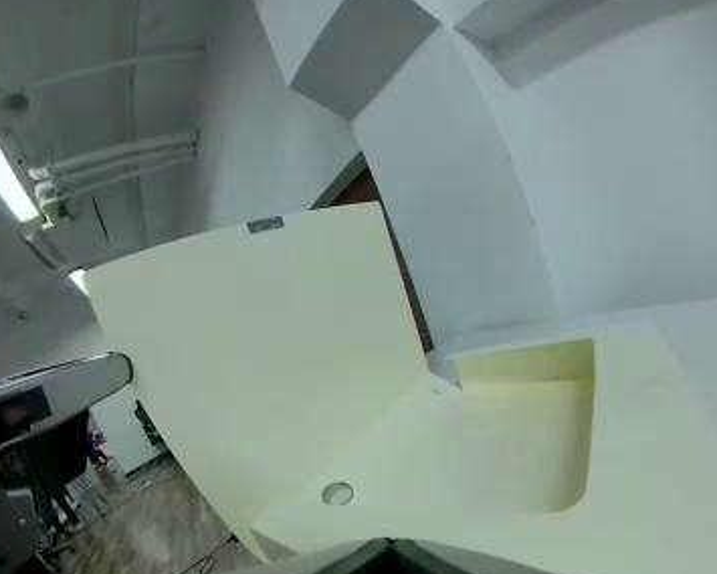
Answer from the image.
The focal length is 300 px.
How far off is pixel (324, 166) from whoever took this picture? Report lengths in cm.
Answer: 123.8
Depth to pixel (639, 152), please. Report lengths in cm.
Answer: 51.3
i need the depth for pixel (511, 330)
Report lengths in cm.
Answer: 64.0
Which has the larger depth value, pixel (180, 298) or pixel (671, 294)?
Answer: pixel (671, 294)
What's the distance from my viewpoint to pixel (417, 146)? Report lengths in cm.
Answer: 78.9
